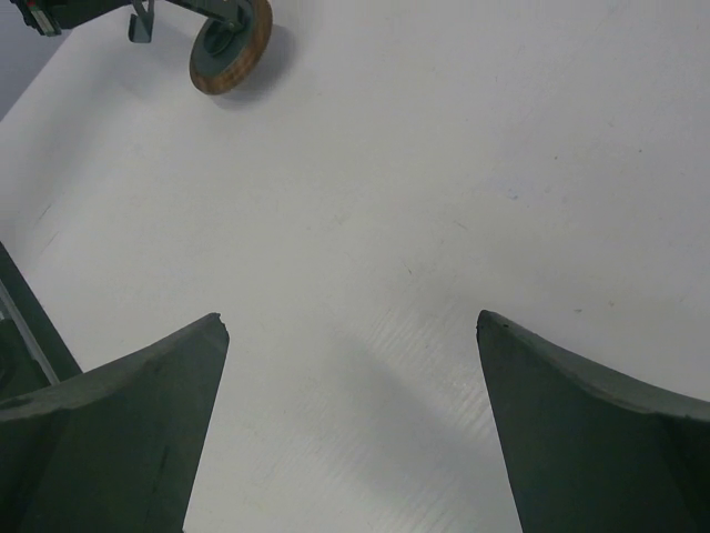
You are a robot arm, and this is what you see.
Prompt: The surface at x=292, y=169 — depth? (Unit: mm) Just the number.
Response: 342

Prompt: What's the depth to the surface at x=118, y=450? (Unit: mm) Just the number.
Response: 82

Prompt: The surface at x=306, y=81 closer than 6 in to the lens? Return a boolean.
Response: false

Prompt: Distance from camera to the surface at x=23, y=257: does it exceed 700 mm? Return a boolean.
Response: false

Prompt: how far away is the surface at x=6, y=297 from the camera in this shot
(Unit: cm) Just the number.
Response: 44

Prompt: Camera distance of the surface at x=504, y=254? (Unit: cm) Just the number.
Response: 26

